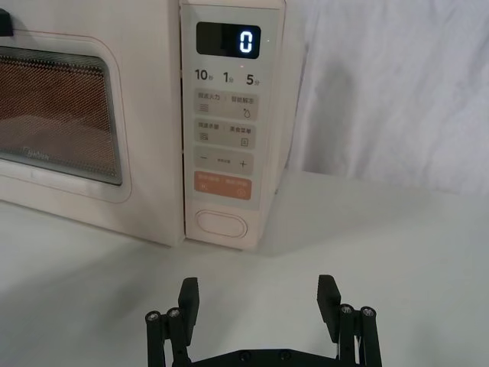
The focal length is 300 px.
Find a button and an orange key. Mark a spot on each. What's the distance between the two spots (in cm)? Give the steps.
Button: pixel (222, 224), depth ≈ 31.9 cm
Orange key: pixel (222, 186), depth ≈ 29.7 cm
Offset in the image plane ≈ 4.0 cm
Depth offset = 31.9 - 29.7 = 2.2 cm
Total distance = √(offset in the image plane² + depth offset²) = √(4.0² + 2.2²) = 4.6 cm
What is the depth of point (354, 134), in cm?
58.7
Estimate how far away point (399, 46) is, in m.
0.51
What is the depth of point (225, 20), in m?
0.23
